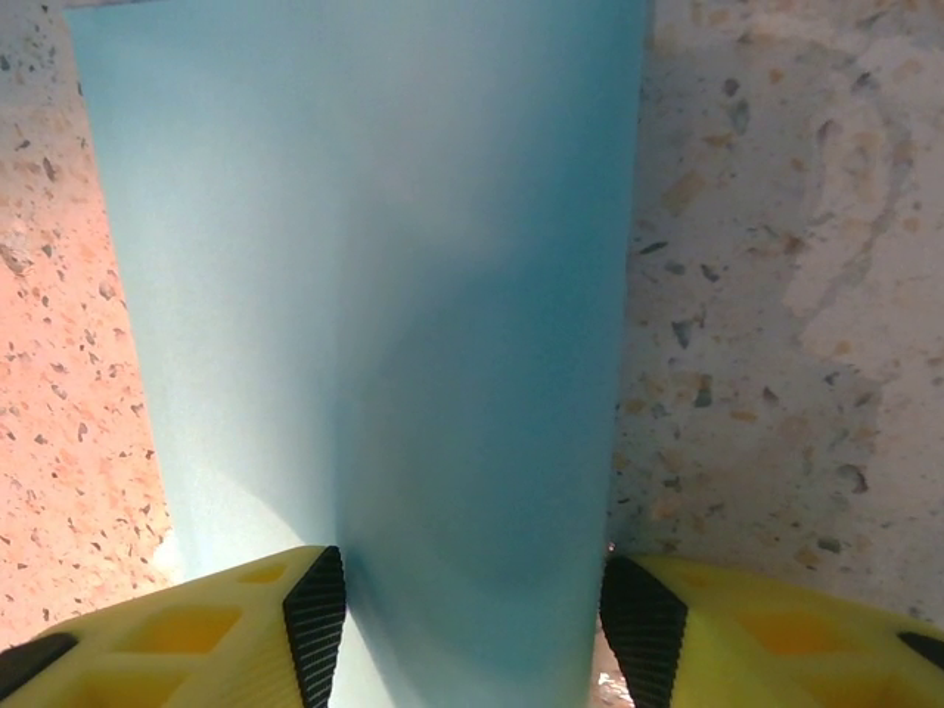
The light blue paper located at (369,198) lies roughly 6.1 cm from the fingertips.
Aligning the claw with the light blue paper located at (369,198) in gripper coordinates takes 1.6 cm to the left and 5.6 cm up.
